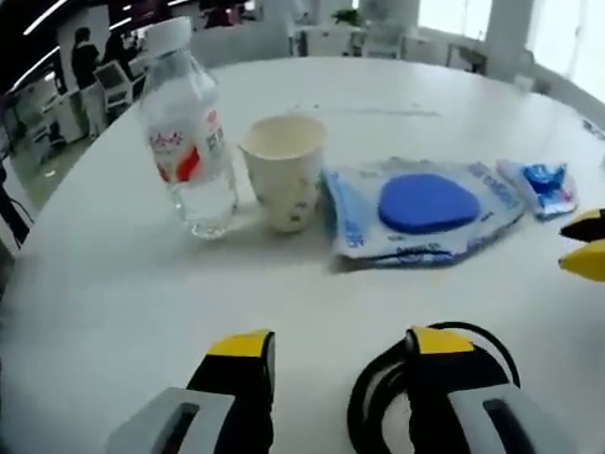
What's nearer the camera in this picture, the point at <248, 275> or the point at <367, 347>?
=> the point at <367, 347>
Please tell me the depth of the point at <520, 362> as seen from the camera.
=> about 122 mm
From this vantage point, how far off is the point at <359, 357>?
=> about 148 mm
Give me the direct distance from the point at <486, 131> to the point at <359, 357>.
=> about 469 mm
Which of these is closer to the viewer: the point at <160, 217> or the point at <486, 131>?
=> the point at <160, 217>
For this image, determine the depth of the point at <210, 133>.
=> about 163 mm
